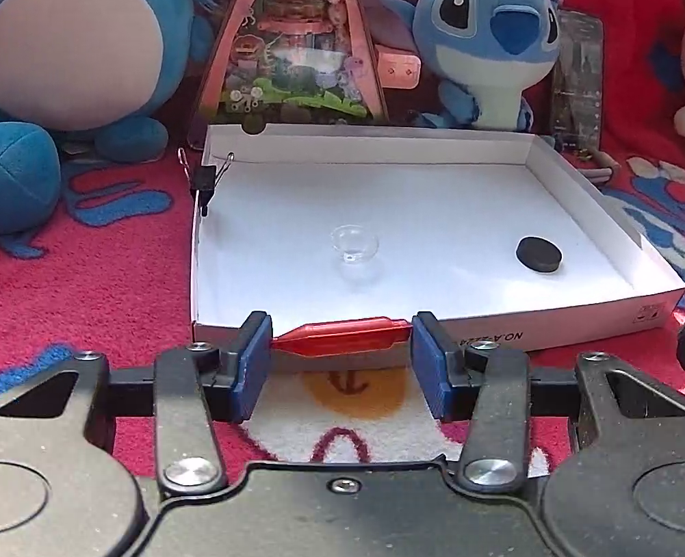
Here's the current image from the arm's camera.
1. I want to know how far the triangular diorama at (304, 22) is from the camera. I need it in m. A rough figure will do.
Approx. 0.38 metres.
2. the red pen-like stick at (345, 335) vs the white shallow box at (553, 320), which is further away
The white shallow box.
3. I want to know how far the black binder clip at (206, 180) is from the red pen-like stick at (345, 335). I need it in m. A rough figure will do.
Approx. 0.19 metres.
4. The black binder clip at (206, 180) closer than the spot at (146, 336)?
No.
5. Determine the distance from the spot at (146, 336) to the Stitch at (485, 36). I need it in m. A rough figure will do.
Approx. 0.35 metres.
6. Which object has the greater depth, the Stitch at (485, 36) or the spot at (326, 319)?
The Stitch at (485, 36).
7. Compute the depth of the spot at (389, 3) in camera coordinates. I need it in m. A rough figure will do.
Approx. 0.43 metres.
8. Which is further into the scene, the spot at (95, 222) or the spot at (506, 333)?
The spot at (95, 222).
